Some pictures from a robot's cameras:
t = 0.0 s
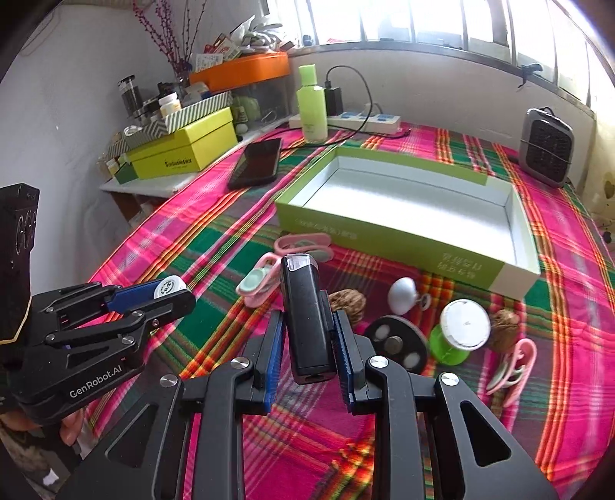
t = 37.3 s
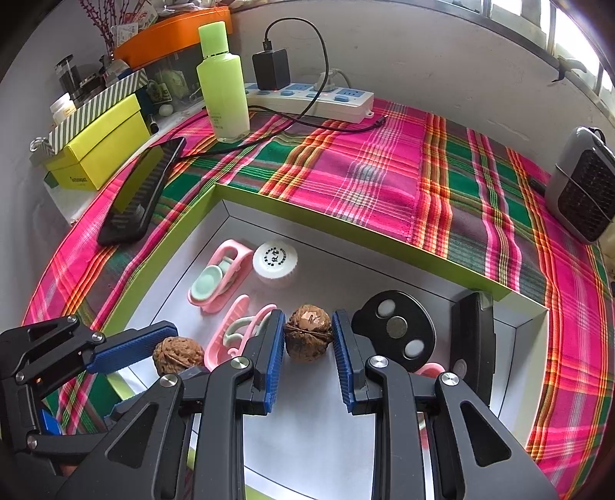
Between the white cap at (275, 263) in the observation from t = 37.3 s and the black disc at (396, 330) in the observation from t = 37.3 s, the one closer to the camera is the black disc.
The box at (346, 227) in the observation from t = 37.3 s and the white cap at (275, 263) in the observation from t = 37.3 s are 0.044 m apart.
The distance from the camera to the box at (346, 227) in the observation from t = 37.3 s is 0.128 m.
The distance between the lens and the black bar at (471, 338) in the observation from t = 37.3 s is 0.095 m.
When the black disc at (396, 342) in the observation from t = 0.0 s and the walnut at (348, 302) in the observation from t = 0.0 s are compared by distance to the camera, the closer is the black disc.
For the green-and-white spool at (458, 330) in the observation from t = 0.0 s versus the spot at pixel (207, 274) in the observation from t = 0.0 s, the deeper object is the spot at pixel (207, 274) in the observation from t = 0.0 s.
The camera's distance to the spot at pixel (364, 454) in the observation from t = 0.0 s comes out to 0.098 m.
